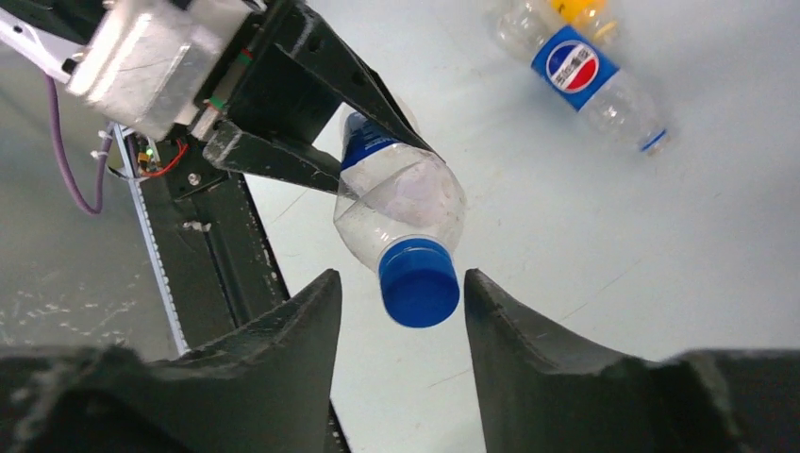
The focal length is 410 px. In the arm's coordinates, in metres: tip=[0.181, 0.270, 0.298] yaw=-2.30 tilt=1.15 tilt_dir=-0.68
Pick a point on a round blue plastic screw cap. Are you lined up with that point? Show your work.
Round blue plastic screw cap: pixel (421, 292)
Going straight down, the gripper lands at: (401, 275)
Error right in the picture: about 0.007 m
Error up in the picture: about -0.005 m
Picture right, in the arm's axes = (cos(yaw), sin(yaw)) = (cos(-2.30), sin(-2.30)) = (-0.666, -0.746)
Picture up, in the arm's axes = (-sin(yaw), cos(yaw)) = (0.746, -0.666)
Move = error right * picture right + error up * picture up = 0.007 * (-0.666, -0.746) + (-0.005) * (0.746, -0.666) = (-0.008, -0.002) m
New position = tip + move = (0.181, 0.270) + (-0.008, -0.002) = (0.173, 0.268) m
Distance to move = sqrt((-0.008)^2 + (-0.002)^2) = 0.008 m
Lined up (within 0.02 m)? 0.008 < 0.02, so yes
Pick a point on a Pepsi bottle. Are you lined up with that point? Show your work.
Pepsi bottle: pixel (598, 89)
Going straight down, the gripper lands at: (401, 275)
Error right in the picture: about 0.179 m
Error up in the picture: about 0.227 m
Picture right, in the arm's axes = (cos(yaw), sin(yaw)) = (cos(-2.30), sin(-2.30)) = (-0.666, -0.746)
Picture up, in the arm's axes = (-sin(yaw), cos(yaw)) = (0.746, -0.666)
Move = error right * picture right + error up * picture up = 0.179 * (-0.666, -0.746) + 0.227 * (0.746, -0.666) = (0.050, -0.285) m
New position = tip + move = (0.181, 0.270) + (0.050, -0.285) = (0.231, -0.015) m
Distance to move = sqrt(0.050^2 + (-0.285)^2) = 0.289 m
Lined up (within 0.02 m)? 0.289 >= 0.02, so no
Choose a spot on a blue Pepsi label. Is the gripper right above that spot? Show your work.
Blue Pepsi label: pixel (575, 68)
Going straight down, the gripper lands at: (401, 275)
Error right in the picture: about 0.158 m
Error up in the picture: about 0.251 m
Picture right, in the arm's axes = (cos(yaw), sin(yaw)) = (cos(-2.30), sin(-2.30)) = (-0.666, -0.746)
Picture up, in the arm's axes = (-sin(yaw), cos(yaw)) = (0.746, -0.666)
Move = error right * picture right + error up * picture up = 0.158 * (-0.666, -0.746) + 0.251 * (0.746, -0.666) = (0.082, -0.285) m
New position = tip + move = (0.181, 0.270) + (0.082, -0.285) = (0.263, -0.015) m
Distance to move = sqrt(0.082^2 + (-0.285)^2) = 0.297 m
Lined up (within 0.02 m)? 0.297 >= 0.02, so no
